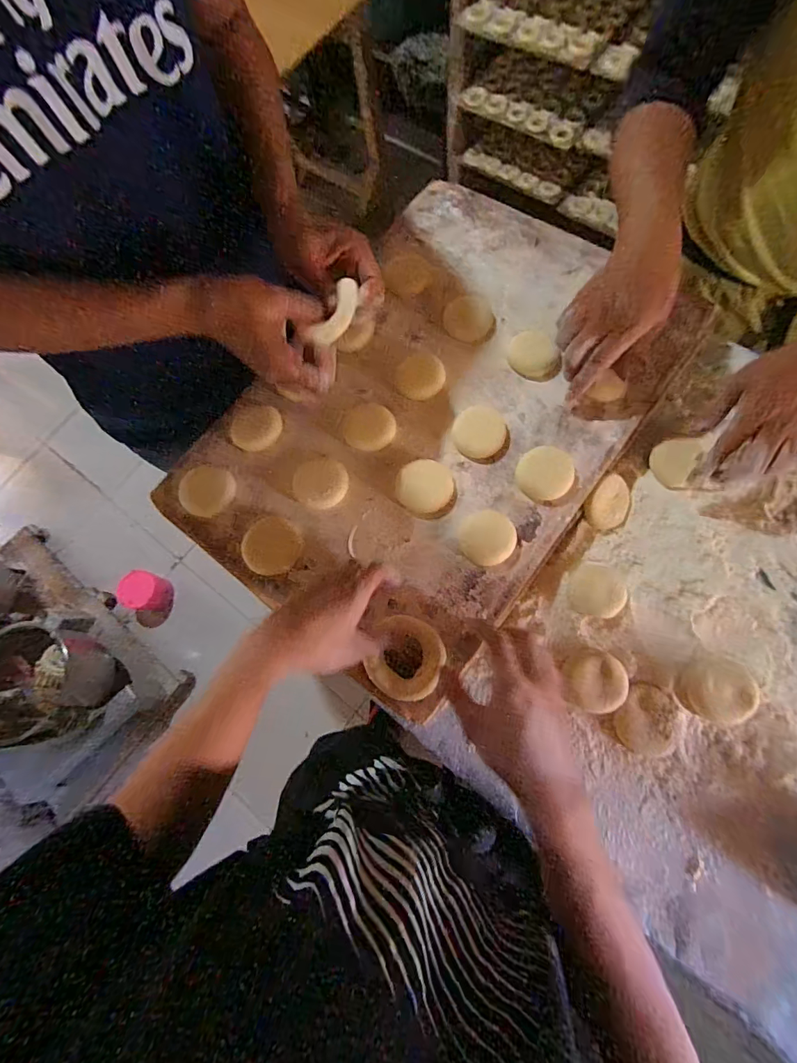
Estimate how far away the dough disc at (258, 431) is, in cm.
55.2
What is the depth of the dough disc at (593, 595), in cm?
50.7
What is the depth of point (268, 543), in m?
0.509
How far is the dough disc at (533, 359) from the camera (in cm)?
54.6
